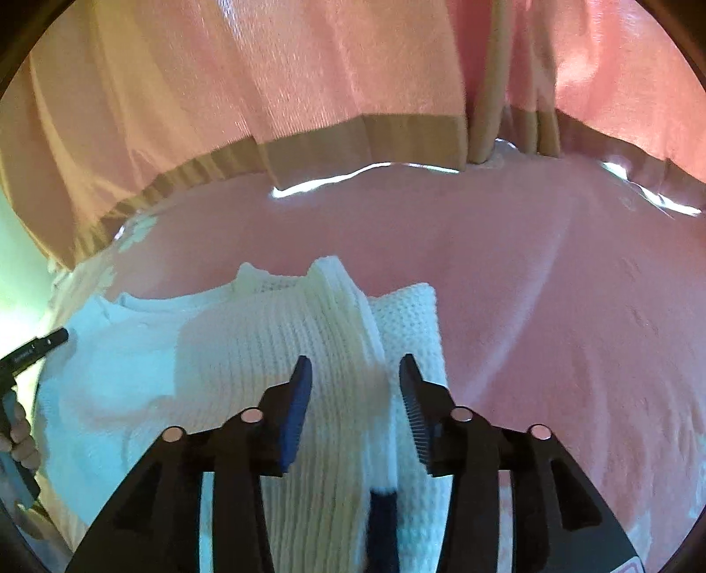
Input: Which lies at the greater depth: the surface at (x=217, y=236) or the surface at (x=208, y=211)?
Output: surface at (x=208, y=211)
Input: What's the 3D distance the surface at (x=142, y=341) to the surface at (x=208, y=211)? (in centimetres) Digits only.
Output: 18.6
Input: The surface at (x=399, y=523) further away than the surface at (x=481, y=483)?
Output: Yes.
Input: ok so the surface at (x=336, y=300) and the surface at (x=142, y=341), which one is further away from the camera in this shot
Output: surface at (x=142, y=341)
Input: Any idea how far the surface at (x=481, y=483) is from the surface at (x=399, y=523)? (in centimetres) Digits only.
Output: 6.1
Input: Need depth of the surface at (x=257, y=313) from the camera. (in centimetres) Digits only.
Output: 15.9
